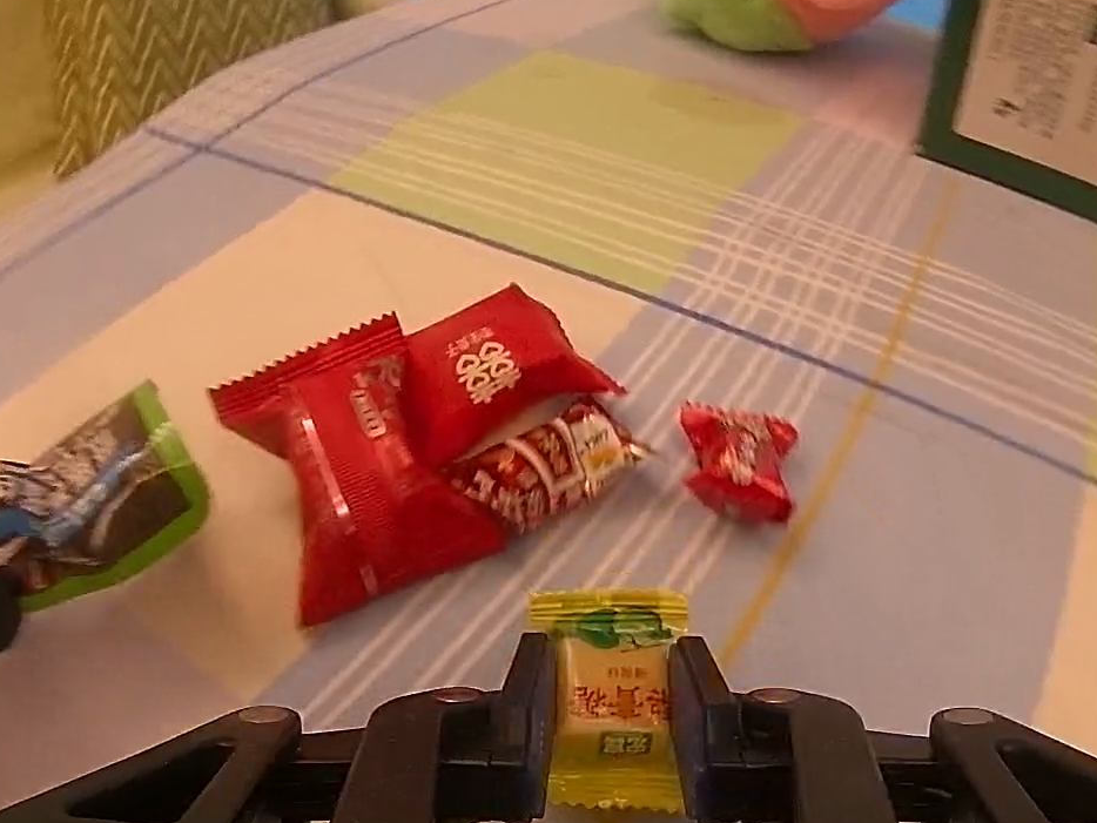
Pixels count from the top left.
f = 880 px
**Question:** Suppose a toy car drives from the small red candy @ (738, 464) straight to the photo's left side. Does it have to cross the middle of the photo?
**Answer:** Yes.

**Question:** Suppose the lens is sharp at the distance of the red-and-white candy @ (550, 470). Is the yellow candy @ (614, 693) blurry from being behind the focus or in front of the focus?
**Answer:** In front of the focus.

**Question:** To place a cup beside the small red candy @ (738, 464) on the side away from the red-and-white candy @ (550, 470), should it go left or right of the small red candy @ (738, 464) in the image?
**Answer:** Right.

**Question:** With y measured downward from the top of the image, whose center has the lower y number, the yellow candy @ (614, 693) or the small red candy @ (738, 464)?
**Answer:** The small red candy.

